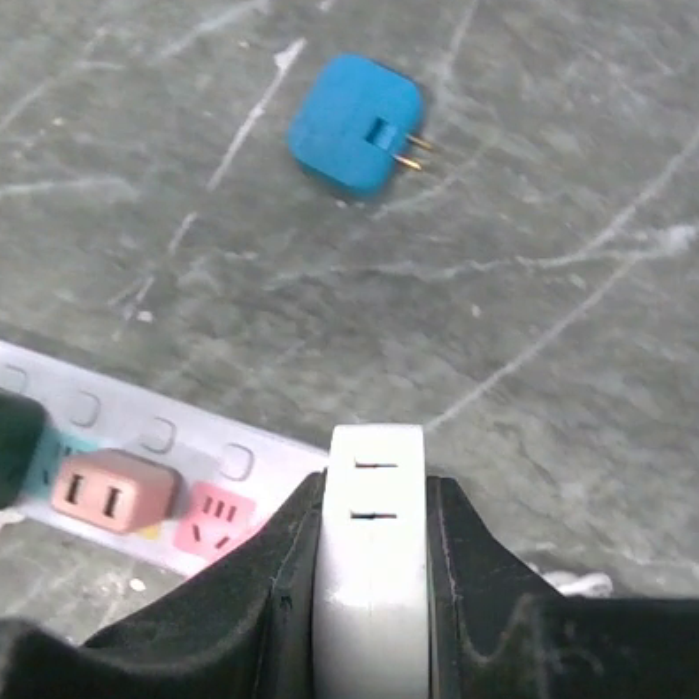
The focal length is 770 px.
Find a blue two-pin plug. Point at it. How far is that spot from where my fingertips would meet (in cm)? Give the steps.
Where the fingertips would meet: pixel (385, 491), depth: about 14.9 cm
Blue two-pin plug: pixel (356, 119), depth: about 40.1 cm
Forward = object depth - fingertip depth = 40.1 - 14.9 = 25.2 cm
Right of the fingertips: about -2.5 cm
Down from the fingertips: about -16.2 cm
Straight-line distance = sqrt(forward^2 + right^2 + down^2) = sqrt(25.2^2 + (-2.5)^2 + (-16.2)^2) = 30.1 cm
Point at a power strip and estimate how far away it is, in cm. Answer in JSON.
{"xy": [243, 468], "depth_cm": 36.9}
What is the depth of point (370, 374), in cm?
40.1
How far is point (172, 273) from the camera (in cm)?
41.8
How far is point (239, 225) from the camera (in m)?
0.417
